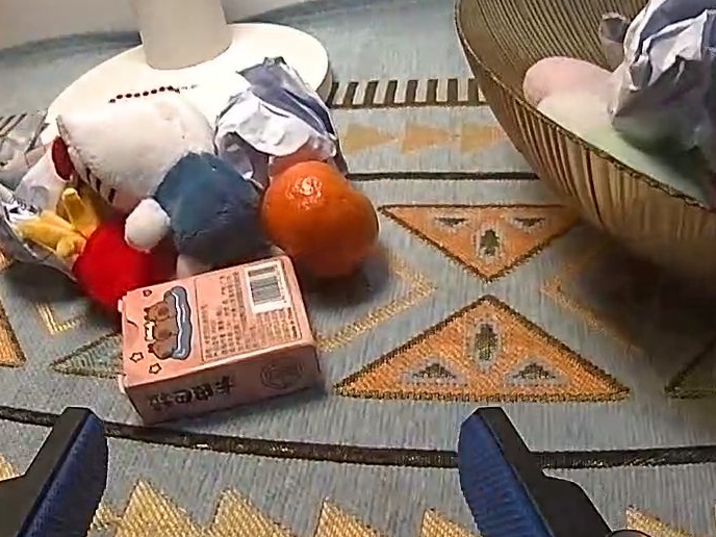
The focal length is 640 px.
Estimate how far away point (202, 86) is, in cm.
32.4
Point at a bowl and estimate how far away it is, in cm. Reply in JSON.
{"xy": [572, 6], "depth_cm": 26.3}
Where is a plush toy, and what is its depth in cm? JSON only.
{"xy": [148, 173], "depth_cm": 21.3}
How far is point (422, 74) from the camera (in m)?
0.33
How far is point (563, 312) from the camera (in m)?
0.19
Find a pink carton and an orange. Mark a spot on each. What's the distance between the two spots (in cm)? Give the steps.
Pink carton: pixel (216, 338), depth ≈ 18.4 cm
Orange: pixel (318, 216), depth ≈ 20.0 cm
Gap in the image plane ≈ 4.7 cm
Depth gap = 20.0 - 18.4 = 1.6 cm
Total distance = √(gap in the image plane² + depth gap²) = √(4.7² + 1.6²) = 5.0 cm
